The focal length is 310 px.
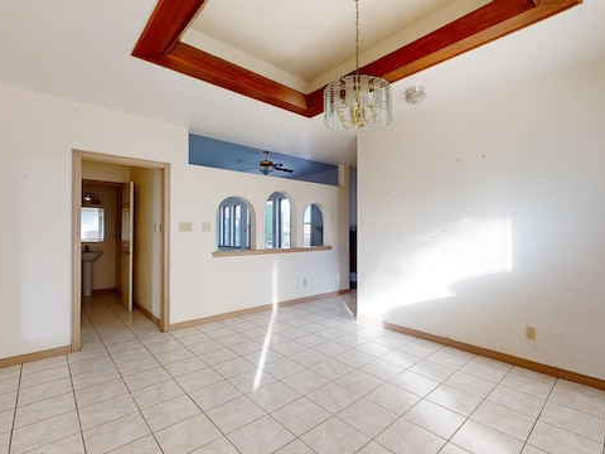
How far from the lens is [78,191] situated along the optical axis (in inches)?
124

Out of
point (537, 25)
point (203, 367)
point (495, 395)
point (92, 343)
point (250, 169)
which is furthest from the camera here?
point (250, 169)

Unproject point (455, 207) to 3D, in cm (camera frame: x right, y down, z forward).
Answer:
(156, -20, 309)

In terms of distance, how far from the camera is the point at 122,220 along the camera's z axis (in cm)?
522

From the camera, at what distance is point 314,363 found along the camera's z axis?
278cm

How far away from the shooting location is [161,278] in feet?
12.4

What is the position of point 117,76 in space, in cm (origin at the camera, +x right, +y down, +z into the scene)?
(-150, -123, 260)

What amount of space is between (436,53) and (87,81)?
9.26 feet

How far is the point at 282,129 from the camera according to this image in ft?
12.6

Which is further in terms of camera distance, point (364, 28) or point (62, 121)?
point (62, 121)

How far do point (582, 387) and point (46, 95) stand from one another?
5.22 meters

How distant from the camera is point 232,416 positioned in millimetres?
2021

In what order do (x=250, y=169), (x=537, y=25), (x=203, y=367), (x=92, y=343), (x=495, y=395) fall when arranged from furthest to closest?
1. (x=250, y=169)
2. (x=92, y=343)
3. (x=203, y=367)
4. (x=495, y=395)
5. (x=537, y=25)

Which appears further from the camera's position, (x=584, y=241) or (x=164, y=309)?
(x=164, y=309)

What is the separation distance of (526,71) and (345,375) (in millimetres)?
2862

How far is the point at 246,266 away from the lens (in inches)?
175

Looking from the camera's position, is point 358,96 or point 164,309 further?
point 164,309

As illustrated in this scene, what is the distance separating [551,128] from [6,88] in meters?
4.70

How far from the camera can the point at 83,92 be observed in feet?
9.57

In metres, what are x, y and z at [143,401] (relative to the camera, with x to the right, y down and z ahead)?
(-1.11, 1.22, 2.22)

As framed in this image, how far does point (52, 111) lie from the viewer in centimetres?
304

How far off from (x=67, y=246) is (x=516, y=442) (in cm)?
390

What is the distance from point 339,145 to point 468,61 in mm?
2397
